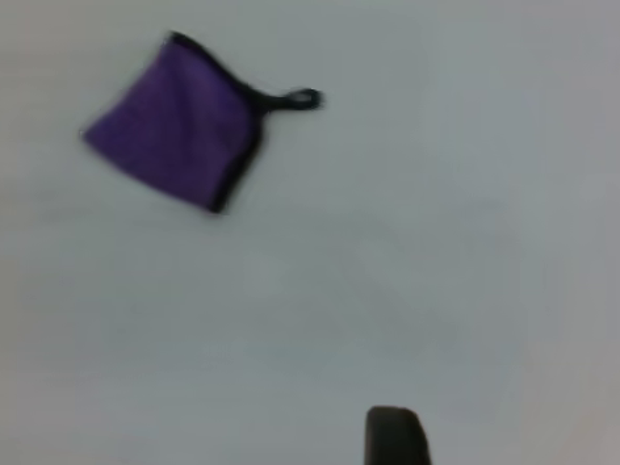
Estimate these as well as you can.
In camera coordinates, the rag at 179,124 has a depth of 23 inches.
In camera coordinates, the spot at 434,202 has a depth of 23 inches.
In camera coordinates, the spot at 229,32 has a depth of 25 inches.
In camera coordinates, the spot at 252,149 has a depth of 23 inches.
In camera coordinates, the spot at 528,392 has a depth of 20 inches.
